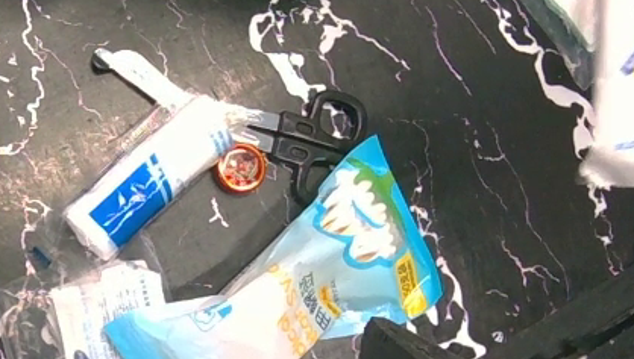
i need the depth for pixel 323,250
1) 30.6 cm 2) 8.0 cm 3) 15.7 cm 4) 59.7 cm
1
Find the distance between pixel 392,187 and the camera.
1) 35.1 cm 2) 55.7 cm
1
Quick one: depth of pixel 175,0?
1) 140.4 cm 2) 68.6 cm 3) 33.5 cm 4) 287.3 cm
3
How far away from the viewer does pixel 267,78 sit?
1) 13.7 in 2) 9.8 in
1
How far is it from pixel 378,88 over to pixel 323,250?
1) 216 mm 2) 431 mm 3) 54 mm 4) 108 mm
4
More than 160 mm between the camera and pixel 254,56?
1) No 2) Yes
2
